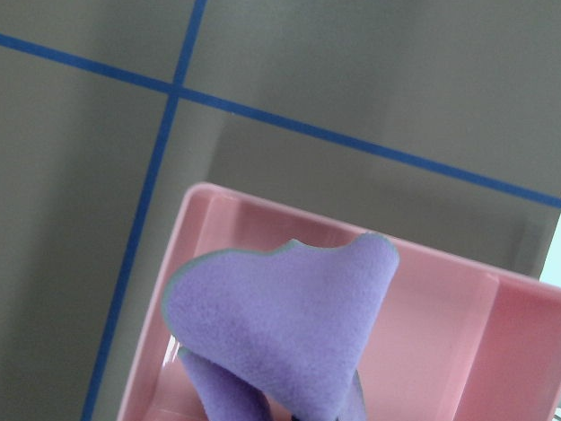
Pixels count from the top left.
The actual distance between the spot at (170,120) and the purple cloth seen at (287,320) is close to 276 mm.
Of the pair the pink tray seen at (442,301) and the purple cloth seen at (287,320), the one farther out is the pink tray.
Measured in 3D, the distance from the spot at (352,190) to the pink tray seen at (442,301) is 145 mm.
The camera is separated from the spot at (64,98) by 380 mm.
Taking depth into account, the spot at (309,186) and the spot at (57,321) are 273 mm apart.
A straight line from the spot at (553,283) to the spot at (64,98) would be 516 mm long.
